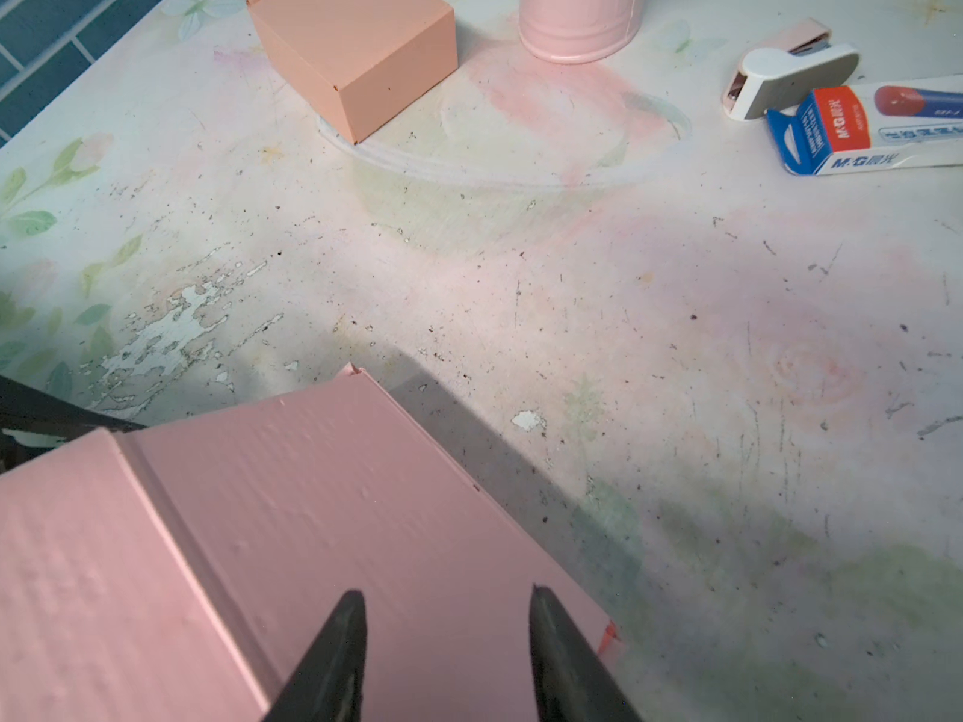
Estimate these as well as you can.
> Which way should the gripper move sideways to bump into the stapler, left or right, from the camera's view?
Right.
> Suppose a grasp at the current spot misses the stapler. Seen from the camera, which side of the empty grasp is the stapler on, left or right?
Right.
